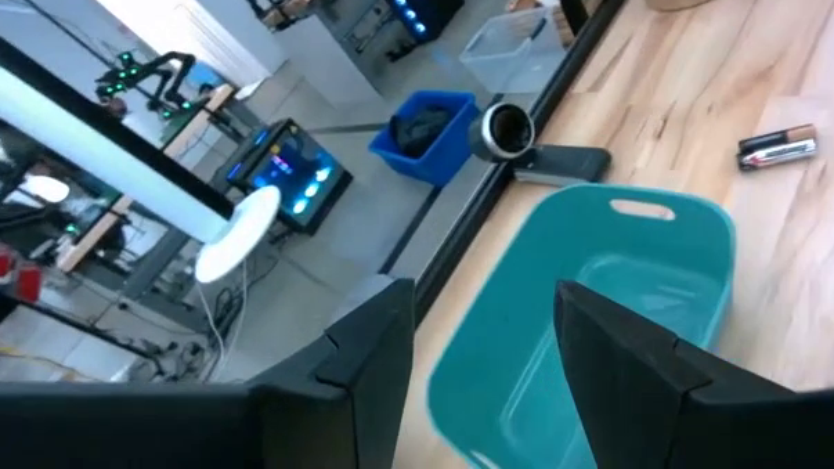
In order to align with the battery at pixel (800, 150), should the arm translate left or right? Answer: Hmm, right.
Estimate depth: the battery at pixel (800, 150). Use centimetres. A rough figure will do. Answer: About 33 cm from the camera.
